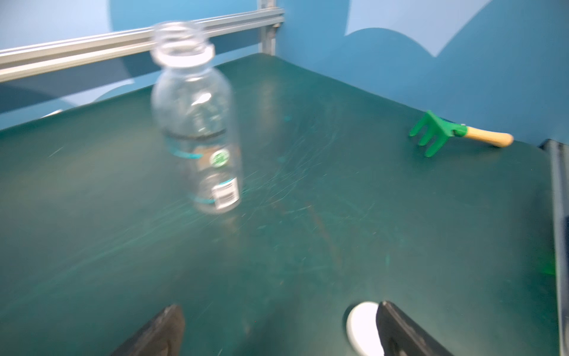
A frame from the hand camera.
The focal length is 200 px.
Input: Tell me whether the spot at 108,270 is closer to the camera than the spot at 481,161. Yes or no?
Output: Yes.
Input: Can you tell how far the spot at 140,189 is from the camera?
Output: 9.5 in.
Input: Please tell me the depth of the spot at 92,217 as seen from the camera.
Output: 8.5 in.
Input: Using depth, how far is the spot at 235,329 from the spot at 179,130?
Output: 6.0 in.
